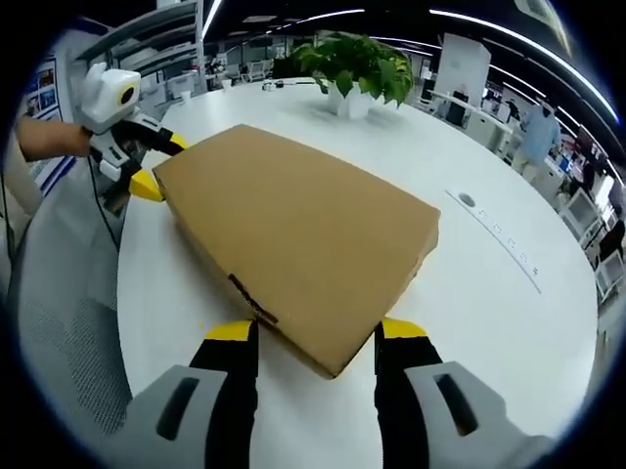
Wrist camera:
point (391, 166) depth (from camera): 37.9 cm.
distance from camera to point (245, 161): 19.3 cm.
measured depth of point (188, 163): 19.5 cm.
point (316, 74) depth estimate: 49.8 cm.
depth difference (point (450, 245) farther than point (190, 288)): 5.3 cm.
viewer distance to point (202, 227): 13.7 cm.
